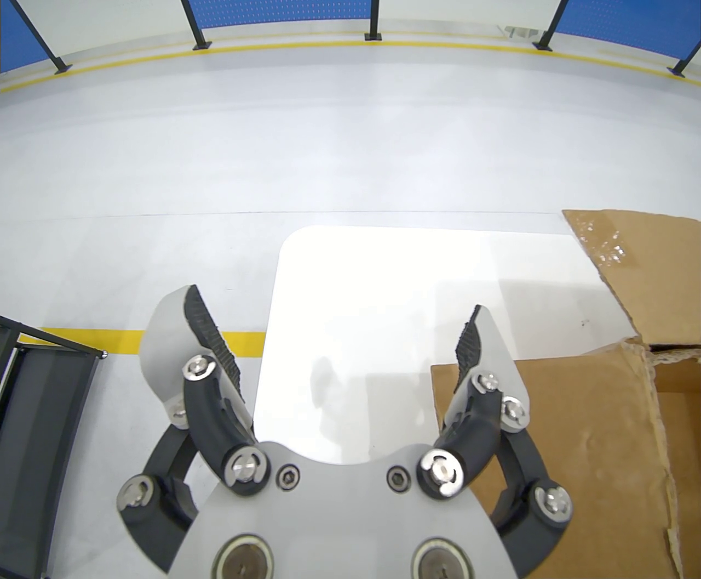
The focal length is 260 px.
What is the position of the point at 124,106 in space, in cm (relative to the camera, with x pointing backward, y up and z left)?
(-169.2, 130.2, 150.1)

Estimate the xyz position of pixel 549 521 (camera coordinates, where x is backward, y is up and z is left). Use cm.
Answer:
(-5.7, -5.5, -5.0)

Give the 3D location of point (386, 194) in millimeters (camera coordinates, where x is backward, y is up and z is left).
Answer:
(-1298, 494, -232)

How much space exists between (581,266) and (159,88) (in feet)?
8.56

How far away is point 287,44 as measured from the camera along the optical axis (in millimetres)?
1993

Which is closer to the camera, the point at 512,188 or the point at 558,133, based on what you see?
the point at 512,188

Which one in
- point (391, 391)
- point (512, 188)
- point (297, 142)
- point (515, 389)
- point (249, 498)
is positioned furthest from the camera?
point (297, 142)

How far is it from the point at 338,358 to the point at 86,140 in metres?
2.31

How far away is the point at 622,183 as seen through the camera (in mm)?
1329

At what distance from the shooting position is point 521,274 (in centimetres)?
34.0

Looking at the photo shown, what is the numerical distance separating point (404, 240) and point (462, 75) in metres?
2.16

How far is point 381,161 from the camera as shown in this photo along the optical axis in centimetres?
140.0

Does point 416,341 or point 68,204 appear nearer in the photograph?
point 416,341

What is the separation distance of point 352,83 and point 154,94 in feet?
4.58

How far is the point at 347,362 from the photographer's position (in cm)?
29.3

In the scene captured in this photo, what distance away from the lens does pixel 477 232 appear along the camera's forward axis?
366 mm

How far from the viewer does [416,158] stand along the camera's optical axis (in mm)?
1406

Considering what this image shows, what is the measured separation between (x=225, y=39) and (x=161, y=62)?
56.5 centimetres

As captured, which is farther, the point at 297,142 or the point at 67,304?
the point at 297,142

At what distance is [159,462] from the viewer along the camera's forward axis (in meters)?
0.08

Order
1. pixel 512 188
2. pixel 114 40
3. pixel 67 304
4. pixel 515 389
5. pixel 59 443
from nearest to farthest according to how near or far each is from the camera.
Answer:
pixel 515 389 → pixel 59 443 → pixel 67 304 → pixel 512 188 → pixel 114 40

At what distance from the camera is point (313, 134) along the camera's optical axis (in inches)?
59.17

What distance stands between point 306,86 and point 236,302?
1590mm
